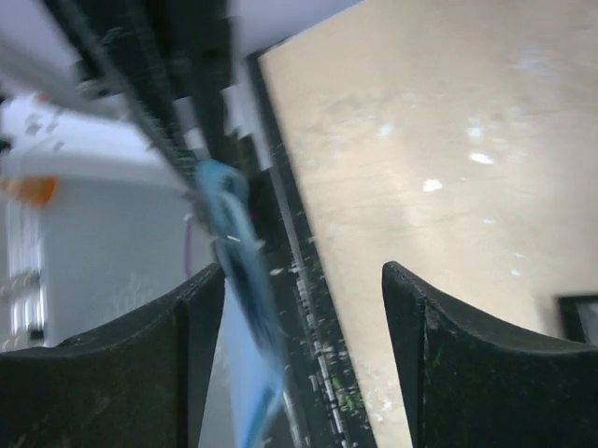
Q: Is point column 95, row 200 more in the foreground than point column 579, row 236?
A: No
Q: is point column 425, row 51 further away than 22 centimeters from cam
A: Yes
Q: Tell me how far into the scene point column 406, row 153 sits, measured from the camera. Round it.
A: 52 centimeters
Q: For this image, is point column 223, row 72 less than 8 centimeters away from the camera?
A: No
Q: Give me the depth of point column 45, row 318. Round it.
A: 68 centimeters
